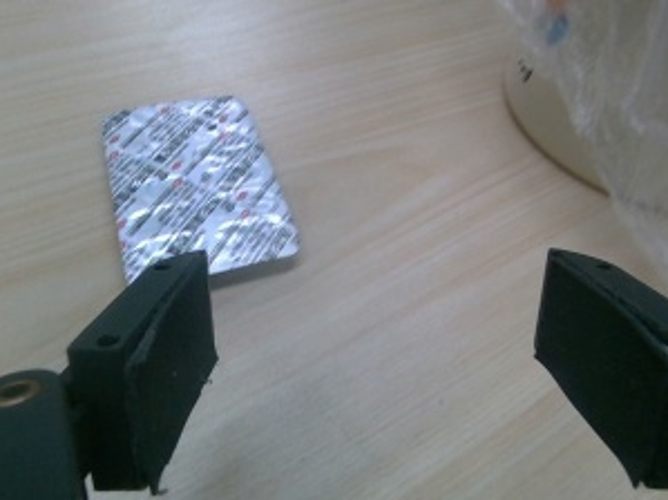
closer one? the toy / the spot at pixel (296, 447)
I can't tell, because I don't see any toy.
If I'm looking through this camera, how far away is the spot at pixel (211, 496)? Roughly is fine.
5 inches
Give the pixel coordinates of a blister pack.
(195, 186)
